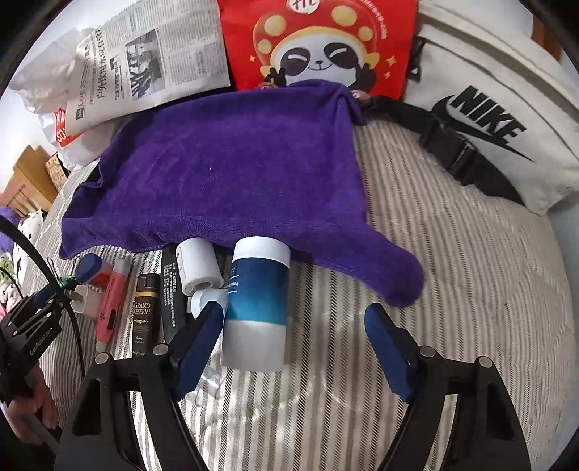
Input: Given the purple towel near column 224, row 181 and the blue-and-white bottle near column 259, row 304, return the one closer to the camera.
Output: The blue-and-white bottle
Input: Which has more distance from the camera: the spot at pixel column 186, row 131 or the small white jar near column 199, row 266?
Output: The spot at pixel column 186, row 131
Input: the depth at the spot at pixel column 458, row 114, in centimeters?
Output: ~17.4 cm
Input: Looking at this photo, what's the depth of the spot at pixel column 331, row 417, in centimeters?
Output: ~10.5 cm
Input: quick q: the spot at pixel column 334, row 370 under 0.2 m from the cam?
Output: Yes
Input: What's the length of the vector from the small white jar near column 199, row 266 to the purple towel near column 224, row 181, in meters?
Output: ~0.097 m
